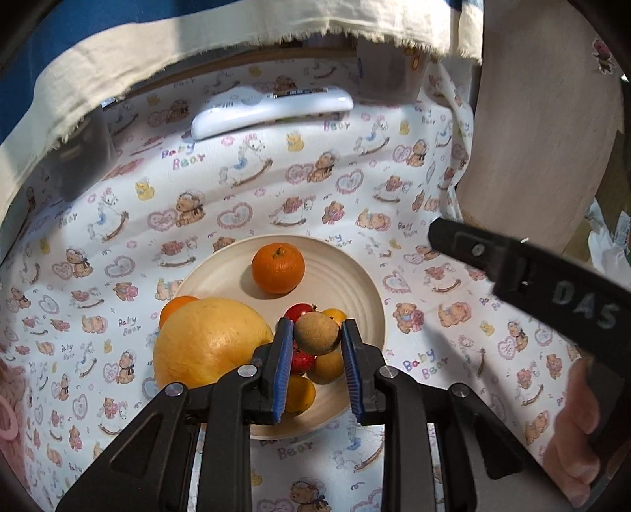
For point (294, 282) versus point (197, 172), closer to the camera is point (197, 172).
Straight-line distance, point (297, 272) to point (118, 370): 22.3 centimeters.
The depth gap between point (118, 370) and the farther point (461, 112) is 5.5 centimeters.
Along the camera's viewing axis, point (297, 272) is 21.9 centimeters out.
From where the picture was taken, point (317, 387) is about 17.0 centimeters away.
